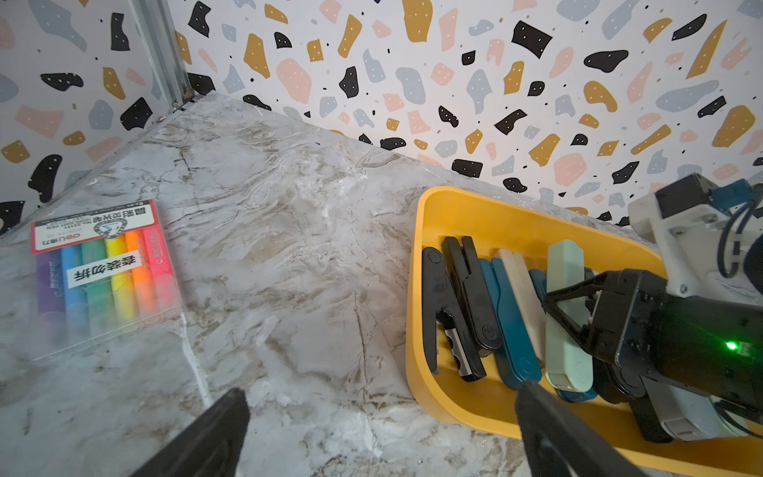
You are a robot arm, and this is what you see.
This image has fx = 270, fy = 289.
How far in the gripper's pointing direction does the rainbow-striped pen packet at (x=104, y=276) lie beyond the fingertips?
Close to 13.5 cm.
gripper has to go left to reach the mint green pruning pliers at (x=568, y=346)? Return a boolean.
false
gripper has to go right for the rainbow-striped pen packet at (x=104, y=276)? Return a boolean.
false
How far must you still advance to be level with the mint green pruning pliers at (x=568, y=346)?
Roughly 11.9 cm ahead of the tips.
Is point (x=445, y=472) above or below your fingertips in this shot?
In the shot, point (x=445, y=472) is below the fingertips.
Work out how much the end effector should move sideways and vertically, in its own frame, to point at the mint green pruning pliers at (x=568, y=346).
In the gripper's own frame, pointing the fingers straight at the mint green pruning pliers at (x=568, y=346) calls for a shift of 17.6 cm right and 9.8 cm down.
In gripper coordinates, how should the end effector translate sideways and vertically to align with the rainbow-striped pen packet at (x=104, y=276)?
Move the gripper 23.7 cm left and 3.7 cm down.
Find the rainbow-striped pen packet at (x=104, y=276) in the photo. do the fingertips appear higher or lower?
The fingertips are lower in the photo.
